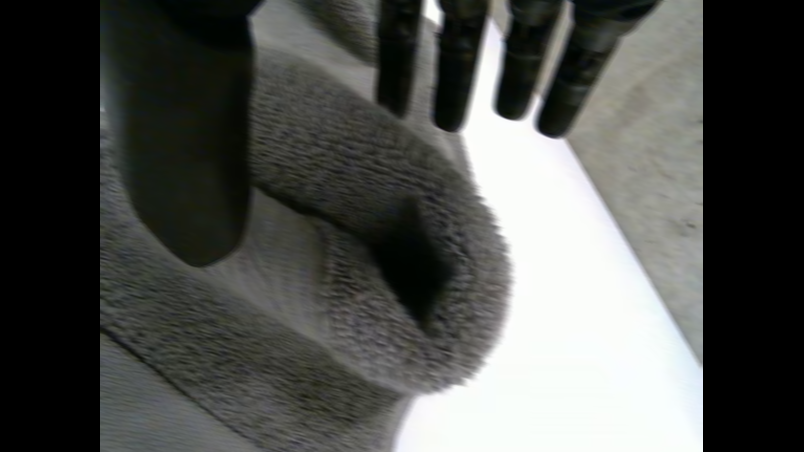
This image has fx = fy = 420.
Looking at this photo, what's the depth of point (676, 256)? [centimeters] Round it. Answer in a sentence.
Seen from the camera, point (676, 256) lies at a depth of 56 centimeters.
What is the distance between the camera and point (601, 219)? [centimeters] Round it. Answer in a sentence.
The estimated depth of point (601, 219) from the camera is 56 centimeters.
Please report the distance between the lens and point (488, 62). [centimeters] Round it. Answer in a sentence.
The camera sees point (488, 62) at a depth of 56 centimeters.
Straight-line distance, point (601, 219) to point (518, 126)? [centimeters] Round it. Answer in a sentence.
The real-world distance between point (601, 219) and point (518, 126) is approximately 18 centimeters.
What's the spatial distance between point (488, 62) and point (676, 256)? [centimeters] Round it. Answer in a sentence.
The distance from point (488, 62) to point (676, 256) is 36 centimeters.
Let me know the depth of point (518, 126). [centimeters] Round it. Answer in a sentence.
The camera sees point (518, 126) at a depth of 51 centimeters.
